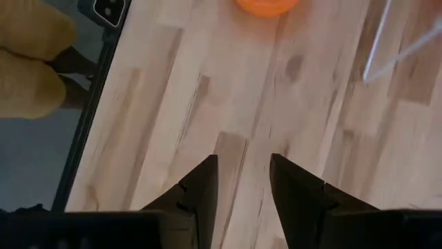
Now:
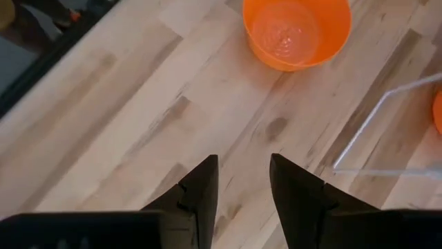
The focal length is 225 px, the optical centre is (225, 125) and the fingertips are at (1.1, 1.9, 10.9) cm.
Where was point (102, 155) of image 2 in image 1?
[161, 148]
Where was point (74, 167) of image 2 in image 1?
[144, 165]
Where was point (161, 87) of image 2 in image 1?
[183, 76]
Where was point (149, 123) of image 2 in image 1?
[185, 108]
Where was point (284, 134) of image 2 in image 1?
[303, 69]
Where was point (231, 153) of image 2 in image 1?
[262, 107]
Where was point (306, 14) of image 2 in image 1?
out of view
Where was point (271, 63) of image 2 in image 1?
[265, 12]
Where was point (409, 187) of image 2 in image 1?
out of view
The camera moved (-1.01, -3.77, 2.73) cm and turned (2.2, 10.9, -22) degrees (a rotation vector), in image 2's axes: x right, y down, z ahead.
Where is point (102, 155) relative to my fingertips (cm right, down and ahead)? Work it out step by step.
In image 1: (161, 148)
Lens distortion: small
With the camera's turn undone = (161, 148) rotated by (-2.2, -10.9, 22) degrees = (106, 122)
Parallax in y = 122 − 155 = -33 px
Pixels from centre = 122 − 125 = -3 px
Depth = (focal length × move down − pixels from centre × move ahead) ÷ parallax = (225 × (-3.77) − (-3) × 2.73) ÷ (-33) = (-848.25 − (-8.19)) ÷ (-33) = -840.06 ÷ (-33) = 25.5 cm
Right of the camera ≈ -14.1 cm
Down from the camera ≈ 3.5 cm
From the fingertips = (right, down, depth) − fingertips = (-14.1, 3.5, 25.5) − (1.1, 1.9, 10.9) = (-15.2, 1.6, 14.6) cm
Between the fingers? no
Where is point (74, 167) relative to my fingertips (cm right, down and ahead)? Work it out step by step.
In image 1: (144, 165)
Lens distortion: small
With the camera's turn undone = (144, 165) rotated by (-2.2, -10.9, 22) degrees = (80, 133)
Parallax in y = 133 − 167 = -34 px
Pixels from centre = 133 − 125 = 8 px
Depth = (focal length × move down − pixels from centre × move ahead) ÷ parallax = (225 × (-3.77) − 8 × 2.73) ÷ (-34) = (-848.25 − 21.84) ÷ (-34) = -870.09 ÷ (-34) = 25.6 cm
Right of the camera ≈ -17.4 cm
Down from the camera ≈ 4.9 cm
From the fingertips = (right, down, depth) − fingertips = (-17.4, 4.9, 25.6) − (1.1, 1.9, 10.9) = (-18.5, 3.0, 14.7) cm
Between the fingers? no
